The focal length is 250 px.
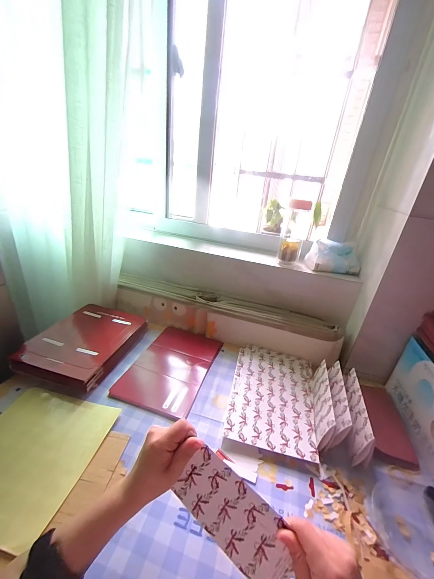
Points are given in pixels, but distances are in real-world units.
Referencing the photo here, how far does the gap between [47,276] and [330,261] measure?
0.921m

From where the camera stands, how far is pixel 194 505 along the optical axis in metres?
0.302

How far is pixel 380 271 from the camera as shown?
1.837 feet

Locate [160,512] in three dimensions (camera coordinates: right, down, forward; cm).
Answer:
(-8.2, 32.3, 35.7)

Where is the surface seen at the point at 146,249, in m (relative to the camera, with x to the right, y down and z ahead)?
(-0.226, -0.128, 0.788)

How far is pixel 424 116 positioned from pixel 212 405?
748 mm

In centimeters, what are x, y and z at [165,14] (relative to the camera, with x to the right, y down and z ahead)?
(-13.1, -69.4, 62.0)

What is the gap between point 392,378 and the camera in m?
0.607

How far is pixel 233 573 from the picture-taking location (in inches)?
12.26

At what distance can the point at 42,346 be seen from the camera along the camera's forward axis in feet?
2.171

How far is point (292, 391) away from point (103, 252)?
2.038ft

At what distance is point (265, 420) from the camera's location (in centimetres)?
49.2

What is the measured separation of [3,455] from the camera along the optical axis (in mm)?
395

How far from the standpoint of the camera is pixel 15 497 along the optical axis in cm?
35.2

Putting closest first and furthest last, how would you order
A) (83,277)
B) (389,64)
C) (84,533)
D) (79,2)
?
(84,533) → (79,2) → (389,64) → (83,277)

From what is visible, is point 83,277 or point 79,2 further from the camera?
point 83,277

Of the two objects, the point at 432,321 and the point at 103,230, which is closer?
the point at 432,321

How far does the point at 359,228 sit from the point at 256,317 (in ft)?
1.331

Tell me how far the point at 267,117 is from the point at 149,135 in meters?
0.527

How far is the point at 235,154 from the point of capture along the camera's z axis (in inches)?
39.75

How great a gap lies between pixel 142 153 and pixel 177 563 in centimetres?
85.1

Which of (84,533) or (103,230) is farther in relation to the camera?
(103,230)

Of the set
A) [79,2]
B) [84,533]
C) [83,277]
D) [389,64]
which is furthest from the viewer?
[83,277]
